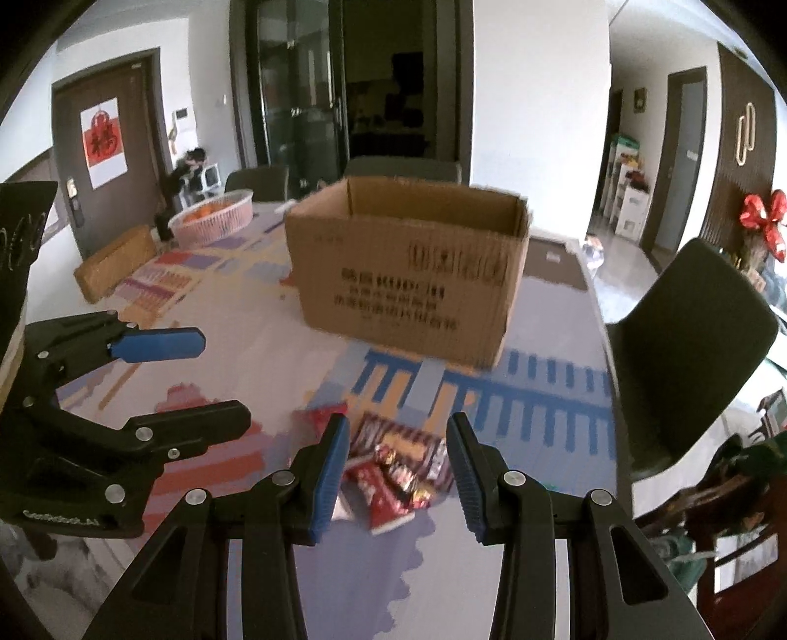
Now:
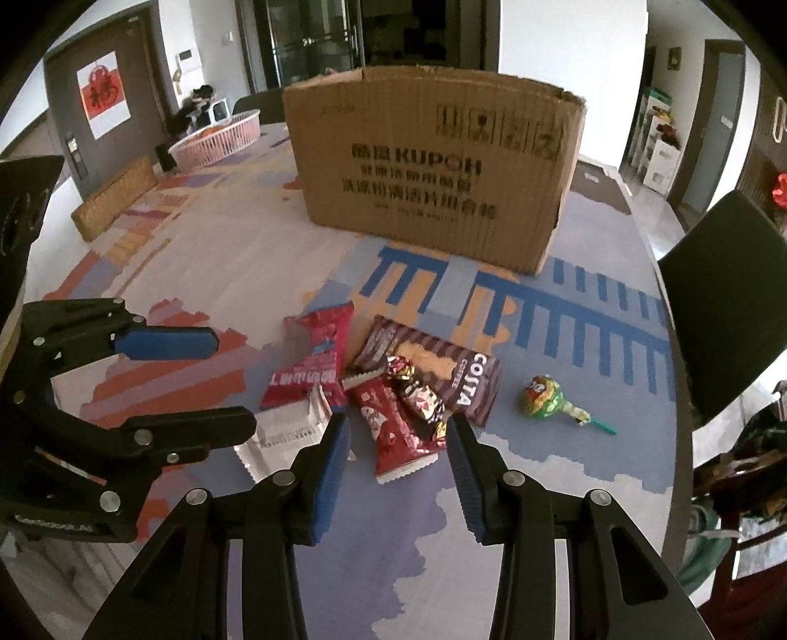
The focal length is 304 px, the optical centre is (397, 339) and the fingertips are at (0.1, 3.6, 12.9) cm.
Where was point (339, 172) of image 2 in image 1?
[331, 289]
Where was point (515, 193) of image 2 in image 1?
[471, 311]
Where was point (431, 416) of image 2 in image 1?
[407, 487]
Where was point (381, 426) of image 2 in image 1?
[372, 496]
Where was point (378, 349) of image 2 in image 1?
[368, 439]
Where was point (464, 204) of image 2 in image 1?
[432, 319]
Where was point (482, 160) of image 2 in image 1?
[444, 286]
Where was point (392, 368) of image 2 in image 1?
[379, 454]
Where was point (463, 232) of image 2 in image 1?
[432, 340]
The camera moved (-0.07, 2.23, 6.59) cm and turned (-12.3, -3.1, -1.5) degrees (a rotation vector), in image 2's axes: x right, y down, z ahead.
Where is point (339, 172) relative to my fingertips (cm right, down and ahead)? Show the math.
Same point in image 1: (331, 289)
Lens distortion: too large to triangulate
Depth ≈ 22.4 cm
Right of the camera ≈ -4.9 cm
Down from the camera ≈ -14.0 cm
Offset = (right, down, depth) - fingertips = (-4.9, -14.0, 22.4) - (0.1, 3.6, 12.9) = (-5.0, -17.6, 9.5) cm
Would closing now pinch that exact spot? no
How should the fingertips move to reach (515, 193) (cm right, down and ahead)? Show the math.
Same point in image 1: (471, 311)
Lens distortion: too large to triangulate
Depth ≈ 17.9 cm
Right of the camera ≈ 8.0 cm
Down from the camera ≈ -9.9 cm
Offset = (right, down, depth) - fingertips = (8.0, -9.9, 17.9) - (0.1, 3.6, 12.9) = (7.9, -13.5, 5.0) cm
Would closing now pinch that exact spot? no
